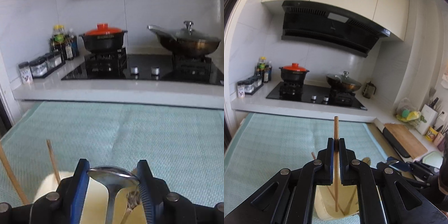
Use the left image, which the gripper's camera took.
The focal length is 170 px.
So how far away from us is the steel spoon at (112,175) in this picture?
10.8 centimetres
Judging by depth only, is the teal mat at (185,137) nearer to the viewer than the point at (115,65)?
yes
The point at (158,174): more than 19 centimetres from the lens or not?
yes
Between the point at (197,28) and the point at (165,114), which is further from where the shot was taken?
the point at (197,28)
